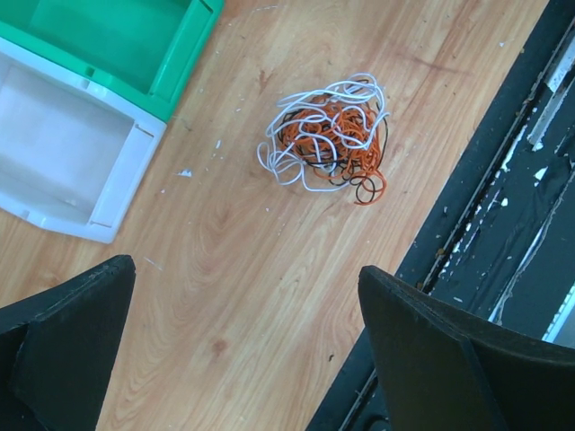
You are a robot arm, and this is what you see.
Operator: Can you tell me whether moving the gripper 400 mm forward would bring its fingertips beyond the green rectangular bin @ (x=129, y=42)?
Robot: yep
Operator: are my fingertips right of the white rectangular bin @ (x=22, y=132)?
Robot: yep
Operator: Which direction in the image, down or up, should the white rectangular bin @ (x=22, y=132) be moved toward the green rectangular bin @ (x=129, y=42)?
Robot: up
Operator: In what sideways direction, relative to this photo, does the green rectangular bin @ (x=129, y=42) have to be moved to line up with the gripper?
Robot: right
